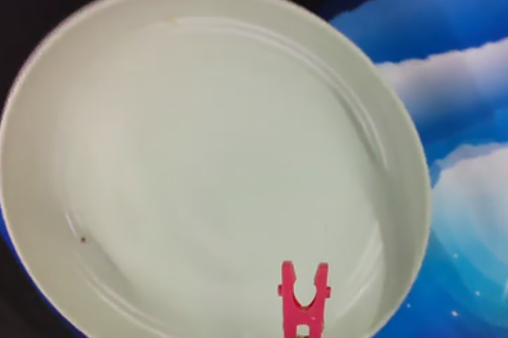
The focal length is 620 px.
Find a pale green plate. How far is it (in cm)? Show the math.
Location: (135, 119)
Edge pixels: (4, 213), (418, 139)
Size in the image = sqrt((418 - 4)**2 + (213 - 139)**2) = 421 px
Actual size ~ 19.6 cm
Distance from the camera = focal length * actual size / size in the image = 620 * 19.6 / 421 = 28.9 cm
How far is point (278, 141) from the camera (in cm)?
29.9
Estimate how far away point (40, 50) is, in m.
0.261
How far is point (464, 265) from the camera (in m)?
0.325
